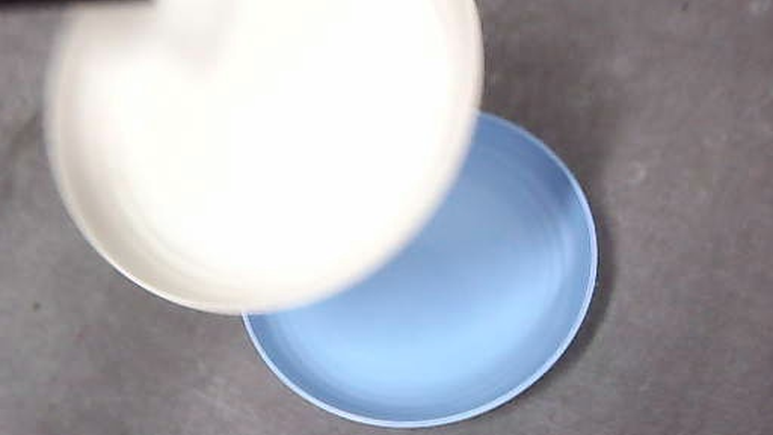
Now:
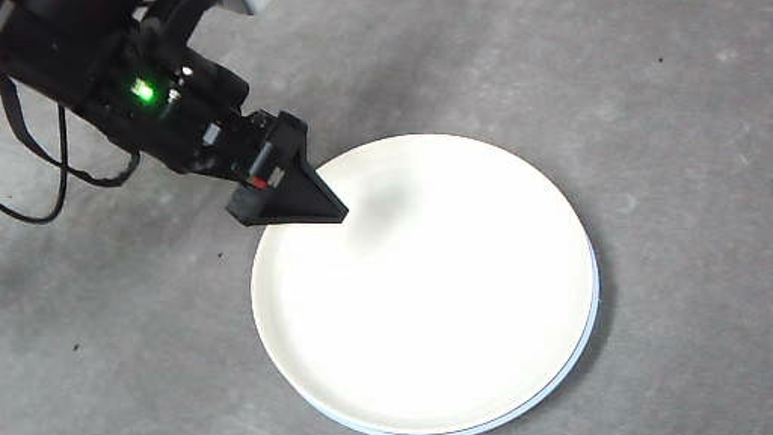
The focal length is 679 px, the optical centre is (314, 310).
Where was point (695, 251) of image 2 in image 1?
[705, 231]
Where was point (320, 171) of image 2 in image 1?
hidden
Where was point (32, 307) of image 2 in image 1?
out of view
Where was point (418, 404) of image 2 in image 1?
[397, 388]
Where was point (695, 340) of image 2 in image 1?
[697, 331]
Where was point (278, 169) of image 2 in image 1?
moved
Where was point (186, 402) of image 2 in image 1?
[152, 373]
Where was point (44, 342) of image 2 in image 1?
[3, 299]
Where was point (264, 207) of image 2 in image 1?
moved
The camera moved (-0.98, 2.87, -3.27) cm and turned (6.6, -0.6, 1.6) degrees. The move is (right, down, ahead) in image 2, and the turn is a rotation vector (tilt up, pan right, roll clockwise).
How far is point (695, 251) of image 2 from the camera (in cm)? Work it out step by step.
Match in image 1: (705, 231)
Lens distortion: small
Without the rotation = (705, 231) rotated by (-6.6, 0.6, -1.6) degrees = (710, 298)
Shift in y = 298 - 251 = 47 px
Pixels from centre = 298 - 310 = -12 px
Depth = (focal length * move down - pixels from centre * move ahead) / shift = (679 * 2.87 - (-12) * (-3.27)) / 47 = (1948.73 - 39.24) / 47 = 1909.49 / 47 = 40.6 cm
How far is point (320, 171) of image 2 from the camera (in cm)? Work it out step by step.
Match in image 1: hidden, so can't triangulate
Depth ~ 48.1 cm
